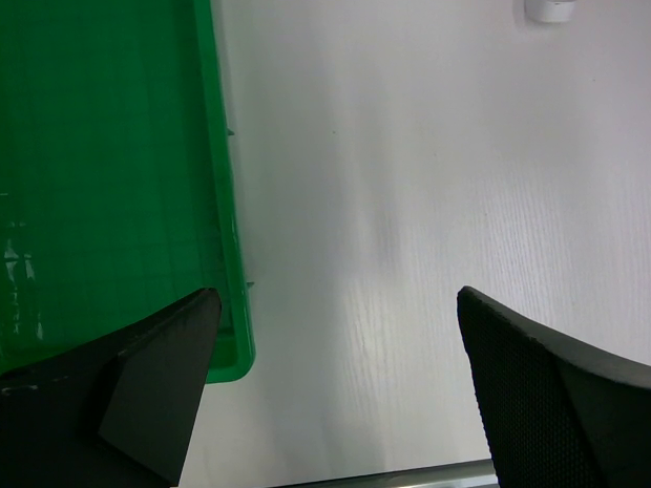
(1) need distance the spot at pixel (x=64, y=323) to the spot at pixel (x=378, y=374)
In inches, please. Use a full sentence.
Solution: The distance separating the spot at pixel (x=64, y=323) and the spot at pixel (x=378, y=374) is roughly 10.9 inches.
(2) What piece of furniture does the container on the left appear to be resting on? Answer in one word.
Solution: Table
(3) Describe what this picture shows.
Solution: A robot gripper's two black fingers are open above a pale tabletop, with an empty-looking green tray on the left and part of a small white object at the top right.
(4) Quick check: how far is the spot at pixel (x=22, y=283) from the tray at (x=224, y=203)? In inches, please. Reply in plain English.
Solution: Straight-line distance, the spot at pixel (x=22, y=283) to the tray at (x=224, y=203): 8.0 inches.
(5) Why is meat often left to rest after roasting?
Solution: So it keeps its juices
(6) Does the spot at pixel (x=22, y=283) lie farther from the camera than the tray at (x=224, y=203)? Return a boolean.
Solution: True
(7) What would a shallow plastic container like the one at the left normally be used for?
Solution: Holding or carrying items
